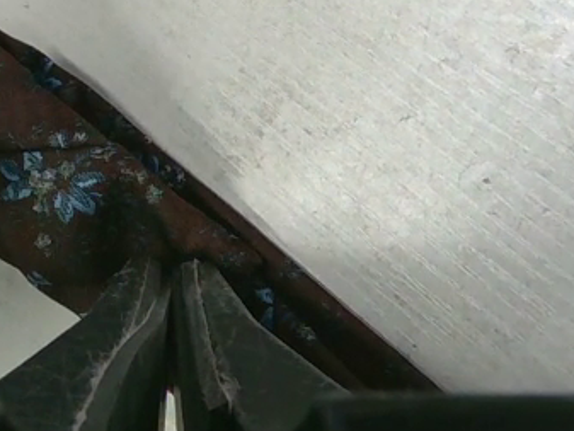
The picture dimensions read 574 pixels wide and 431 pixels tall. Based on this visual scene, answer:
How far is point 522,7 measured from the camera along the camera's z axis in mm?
127

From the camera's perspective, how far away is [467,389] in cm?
13.5

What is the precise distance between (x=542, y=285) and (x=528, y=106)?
3.0cm

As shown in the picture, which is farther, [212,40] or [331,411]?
[212,40]

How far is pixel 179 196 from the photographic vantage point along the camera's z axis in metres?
0.155

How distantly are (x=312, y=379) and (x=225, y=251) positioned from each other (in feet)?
0.212

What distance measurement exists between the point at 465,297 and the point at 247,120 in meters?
0.055

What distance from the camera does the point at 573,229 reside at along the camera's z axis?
0.412 feet

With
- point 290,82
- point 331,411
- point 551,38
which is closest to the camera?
point 331,411

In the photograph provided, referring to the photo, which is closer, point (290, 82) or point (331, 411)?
point (331, 411)

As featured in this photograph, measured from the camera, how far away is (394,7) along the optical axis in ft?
0.450

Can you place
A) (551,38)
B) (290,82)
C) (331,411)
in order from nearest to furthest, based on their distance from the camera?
(331,411) < (551,38) < (290,82)

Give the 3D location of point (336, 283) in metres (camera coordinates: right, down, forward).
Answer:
(0.009, 0.013, 0.146)

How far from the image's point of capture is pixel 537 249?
128 mm

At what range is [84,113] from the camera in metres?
0.169

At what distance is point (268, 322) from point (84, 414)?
0.079 meters

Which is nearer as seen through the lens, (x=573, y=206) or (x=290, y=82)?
(x=573, y=206)

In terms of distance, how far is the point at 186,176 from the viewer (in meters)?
0.160

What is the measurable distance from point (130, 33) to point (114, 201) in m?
0.044

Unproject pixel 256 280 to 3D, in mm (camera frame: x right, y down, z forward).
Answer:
(-7, 13, 150)

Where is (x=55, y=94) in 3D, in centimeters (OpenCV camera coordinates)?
(-5.4, -2.8, 16.6)

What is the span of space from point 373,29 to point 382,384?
6.5cm

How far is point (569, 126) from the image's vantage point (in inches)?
4.91
